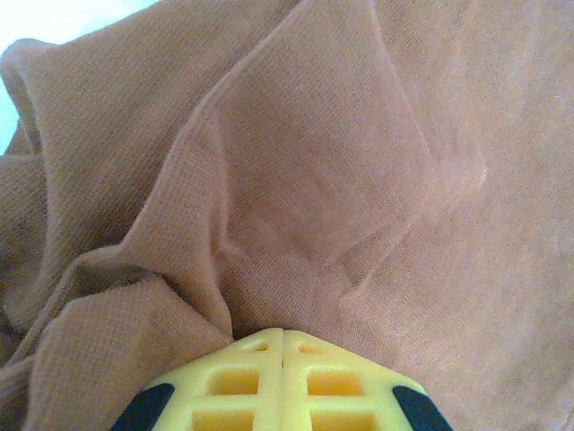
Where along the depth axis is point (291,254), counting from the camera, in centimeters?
approximately 9.7 cm
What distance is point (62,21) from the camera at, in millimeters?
approximately 83 mm
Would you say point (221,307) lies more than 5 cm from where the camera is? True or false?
true
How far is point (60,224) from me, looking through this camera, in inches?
approximately 2.9 in
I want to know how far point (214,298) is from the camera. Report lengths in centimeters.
approximately 8.5 cm
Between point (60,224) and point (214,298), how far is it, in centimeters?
approximately 3.7 cm
